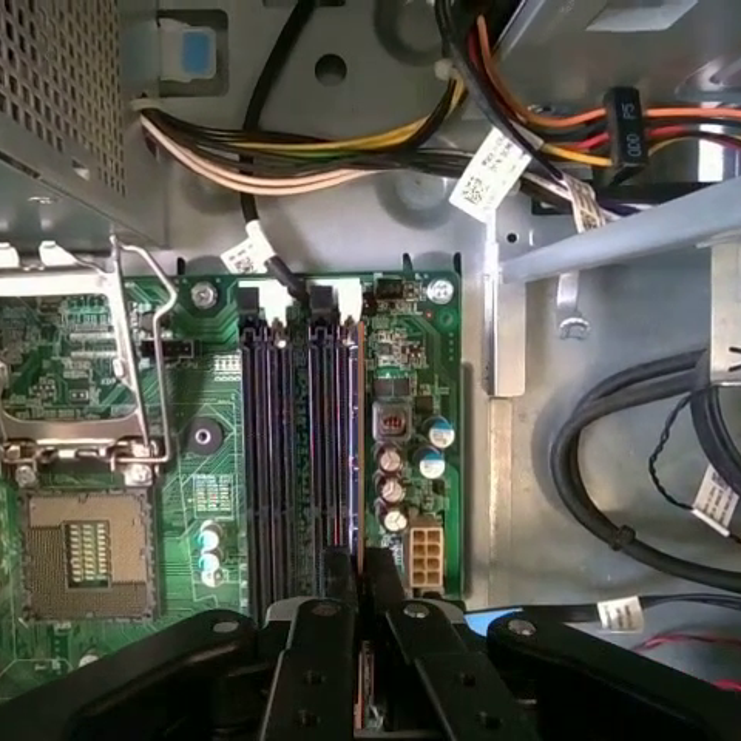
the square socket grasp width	3.8 cm
